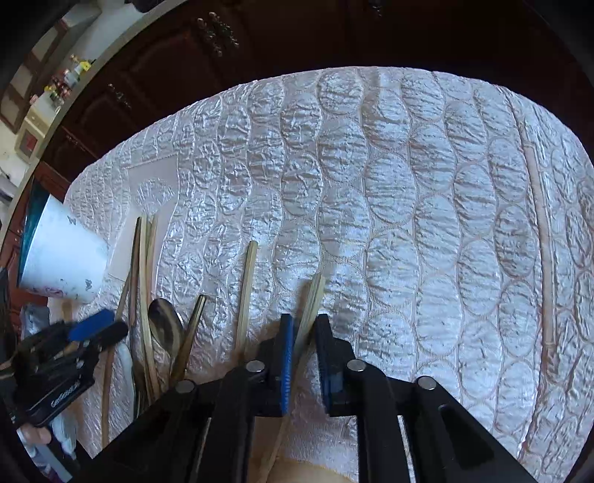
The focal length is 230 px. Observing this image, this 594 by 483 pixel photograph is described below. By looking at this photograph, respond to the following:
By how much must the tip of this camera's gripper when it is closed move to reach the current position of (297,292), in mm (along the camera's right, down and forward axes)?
(-2, -20, 1)

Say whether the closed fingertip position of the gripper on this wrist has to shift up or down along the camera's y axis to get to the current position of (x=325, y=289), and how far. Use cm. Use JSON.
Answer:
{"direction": "up", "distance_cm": 2.3}

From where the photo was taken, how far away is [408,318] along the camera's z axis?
10.8 centimetres

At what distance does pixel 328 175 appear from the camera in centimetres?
13.6

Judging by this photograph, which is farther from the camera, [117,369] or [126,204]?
[126,204]

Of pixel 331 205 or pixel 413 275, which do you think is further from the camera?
pixel 331 205

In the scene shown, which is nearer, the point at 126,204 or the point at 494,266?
the point at 494,266

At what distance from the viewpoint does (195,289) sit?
14.9cm

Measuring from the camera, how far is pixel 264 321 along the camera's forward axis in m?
0.129

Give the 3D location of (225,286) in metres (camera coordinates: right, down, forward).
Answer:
(-0.047, 0.014, 0.143)

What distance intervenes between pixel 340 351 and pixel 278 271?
0.064 m

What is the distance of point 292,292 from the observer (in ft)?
0.429

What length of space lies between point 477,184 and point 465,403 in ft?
0.408

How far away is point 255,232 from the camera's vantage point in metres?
0.149

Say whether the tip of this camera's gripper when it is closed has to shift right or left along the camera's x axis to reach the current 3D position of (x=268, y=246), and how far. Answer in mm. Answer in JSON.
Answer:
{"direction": "left", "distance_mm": 20}

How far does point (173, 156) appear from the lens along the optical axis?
0.172m

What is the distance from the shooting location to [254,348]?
0.125 m

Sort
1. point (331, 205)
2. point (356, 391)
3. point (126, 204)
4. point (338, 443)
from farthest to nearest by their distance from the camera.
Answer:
point (126, 204) > point (331, 205) > point (338, 443) > point (356, 391)

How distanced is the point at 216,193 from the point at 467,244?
177 mm

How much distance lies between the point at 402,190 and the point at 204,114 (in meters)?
0.168

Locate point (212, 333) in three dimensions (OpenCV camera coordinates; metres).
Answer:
(-0.055, 0.044, 0.134)

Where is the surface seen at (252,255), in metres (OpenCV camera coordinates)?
(-0.030, -0.005, 0.145)

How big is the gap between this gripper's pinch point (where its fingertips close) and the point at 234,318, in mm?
41

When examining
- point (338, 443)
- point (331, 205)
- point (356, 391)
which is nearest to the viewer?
point (356, 391)

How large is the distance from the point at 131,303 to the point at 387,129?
0.242 m

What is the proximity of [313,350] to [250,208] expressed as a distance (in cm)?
10.2

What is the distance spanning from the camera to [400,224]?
4.76 inches
